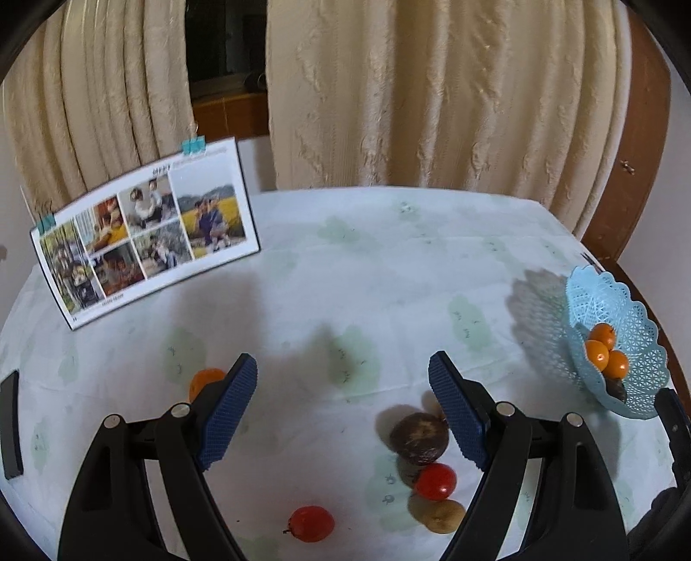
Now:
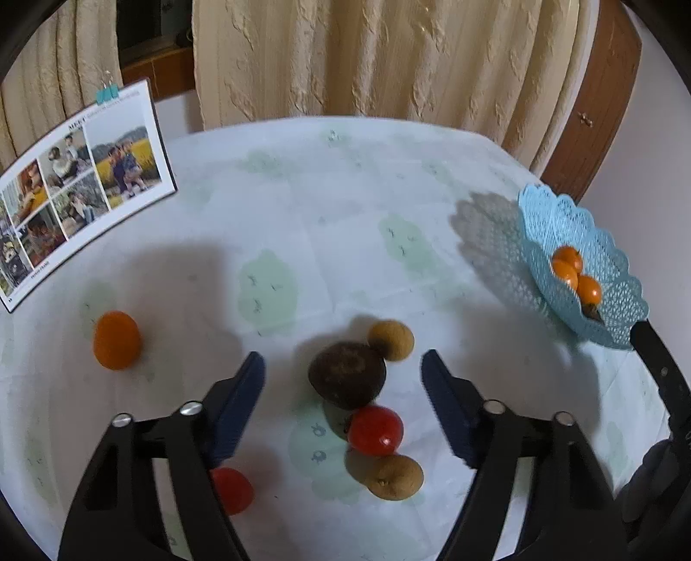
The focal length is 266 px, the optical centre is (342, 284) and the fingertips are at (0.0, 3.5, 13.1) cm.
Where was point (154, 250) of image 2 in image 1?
[242, 309]
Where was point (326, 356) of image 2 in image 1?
[405, 424]
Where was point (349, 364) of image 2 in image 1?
[423, 432]
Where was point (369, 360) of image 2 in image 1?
[438, 430]
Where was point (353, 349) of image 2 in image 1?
[427, 420]
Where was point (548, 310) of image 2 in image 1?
[581, 384]
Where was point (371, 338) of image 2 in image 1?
[438, 411]
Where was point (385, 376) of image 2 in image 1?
[448, 442]
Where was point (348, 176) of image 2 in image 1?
[420, 255]
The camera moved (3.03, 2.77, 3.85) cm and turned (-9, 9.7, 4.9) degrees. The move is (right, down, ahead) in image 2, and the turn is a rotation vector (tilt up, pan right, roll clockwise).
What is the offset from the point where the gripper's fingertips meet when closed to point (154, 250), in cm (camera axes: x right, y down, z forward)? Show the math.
In image 1: (242, 309)
Lens distortion: too large to triangulate
Depth by eye: about 19.2 cm
Right of the camera: about -16.7 cm
Down from the camera: about -3.1 cm
Offset = (right, down, depth) - fingertips = (-16.7, -3.1, 19.2) - (0.0, 3.5, 13.1) = (-16.7, -6.6, 6.1) cm
Between the fingers? no
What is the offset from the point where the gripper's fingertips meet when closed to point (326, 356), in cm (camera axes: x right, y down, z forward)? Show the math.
In image 1: (405, 424)
Lens distortion: too large to triangulate
Depth by eye: about 13.7 cm
Right of the camera = (x - centre x) * depth / focal length = (326 - 342) * 13.7 / 266 = -0.8 cm
Down from the camera = (y - centre y) * depth / focal length = (356 - 284) * 13.7 / 266 = 3.7 cm
Offset = (right, down, depth) - fingertips = (-0.8, 3.7, 13.7) - (0.0, 3.5, 13.1) = (-0.8, 0.2, 0.6) cm
Between the fingers? maybe
